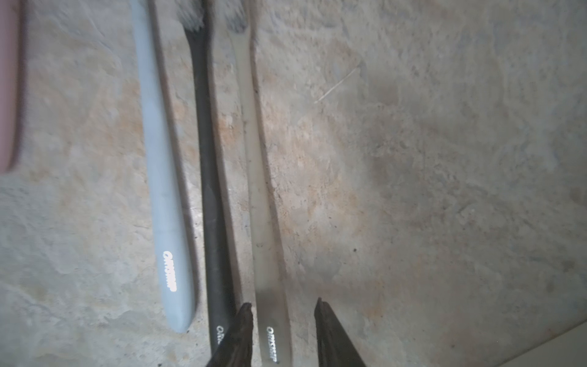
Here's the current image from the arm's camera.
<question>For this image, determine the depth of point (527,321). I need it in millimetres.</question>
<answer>approx. 114 millimetres</answer>
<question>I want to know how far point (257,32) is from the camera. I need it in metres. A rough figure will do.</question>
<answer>approx. 0.10 metres</answer>
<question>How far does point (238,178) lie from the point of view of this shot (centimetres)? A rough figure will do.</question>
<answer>approx. 10 centimetres</answer>
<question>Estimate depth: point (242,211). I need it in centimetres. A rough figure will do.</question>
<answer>approx. 11 centimetres</answer>
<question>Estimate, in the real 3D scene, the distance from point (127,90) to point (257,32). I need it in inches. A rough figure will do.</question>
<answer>approx. 3 inches</answer>
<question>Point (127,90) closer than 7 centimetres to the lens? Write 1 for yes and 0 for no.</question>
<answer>0</answer>
